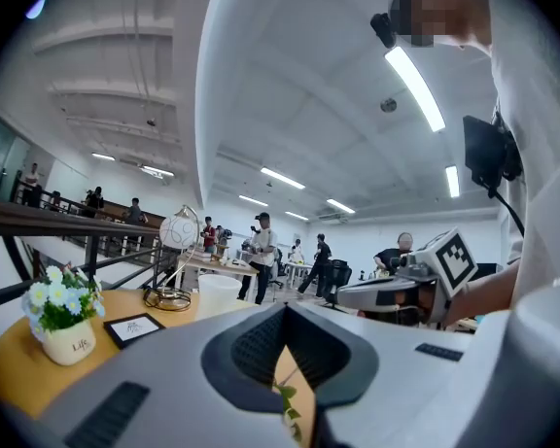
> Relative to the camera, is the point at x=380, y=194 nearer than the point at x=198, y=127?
no
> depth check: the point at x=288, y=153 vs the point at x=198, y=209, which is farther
point at x=198, y=209
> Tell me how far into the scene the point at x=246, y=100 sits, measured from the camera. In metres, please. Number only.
2.19
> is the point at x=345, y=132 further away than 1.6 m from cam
yes
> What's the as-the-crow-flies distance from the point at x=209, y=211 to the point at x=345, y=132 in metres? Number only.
5.15
